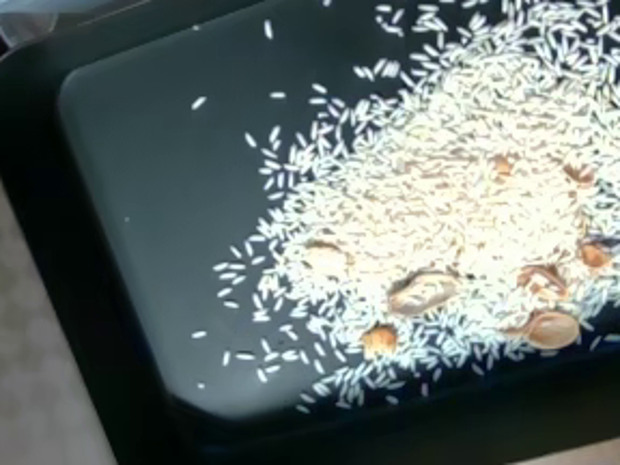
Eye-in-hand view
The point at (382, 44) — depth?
25.0cm
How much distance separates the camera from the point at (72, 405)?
29.9cm
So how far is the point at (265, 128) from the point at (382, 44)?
5.3cm
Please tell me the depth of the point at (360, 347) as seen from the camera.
28.2cm
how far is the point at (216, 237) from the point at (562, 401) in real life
14.6cm
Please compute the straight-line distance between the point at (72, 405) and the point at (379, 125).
17.4cm
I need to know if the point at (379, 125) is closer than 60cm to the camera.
yes
